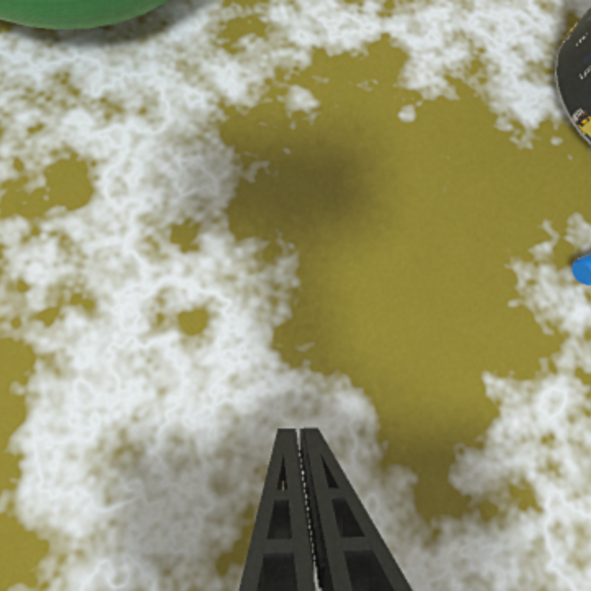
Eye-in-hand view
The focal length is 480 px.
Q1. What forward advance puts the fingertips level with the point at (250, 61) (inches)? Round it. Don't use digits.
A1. four inches

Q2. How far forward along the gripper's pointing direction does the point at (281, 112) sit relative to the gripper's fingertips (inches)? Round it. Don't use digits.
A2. three inches

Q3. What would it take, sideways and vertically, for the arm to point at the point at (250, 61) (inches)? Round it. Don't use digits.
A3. left: zero inches, then up: four inches

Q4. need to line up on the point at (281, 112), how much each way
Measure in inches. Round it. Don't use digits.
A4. left: zero inches, then up: three inches

